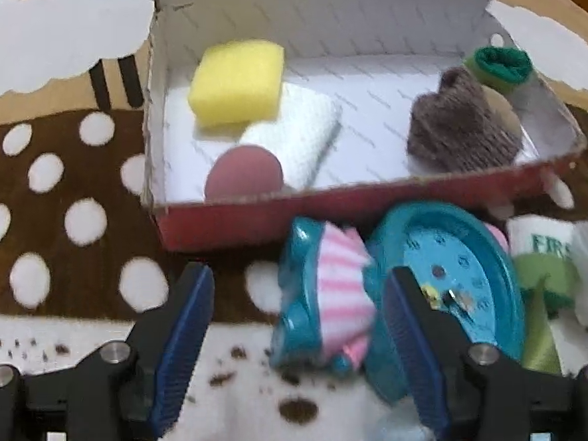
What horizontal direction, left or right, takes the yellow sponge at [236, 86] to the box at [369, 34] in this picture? Right
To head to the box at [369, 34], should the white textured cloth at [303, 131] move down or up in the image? Up
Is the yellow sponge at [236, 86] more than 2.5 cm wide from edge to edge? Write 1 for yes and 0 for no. 1
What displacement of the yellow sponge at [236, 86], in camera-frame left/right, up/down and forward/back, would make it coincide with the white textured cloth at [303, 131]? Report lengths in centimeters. 4.1 cm right, 2.9 cm down, 0.0 cm back
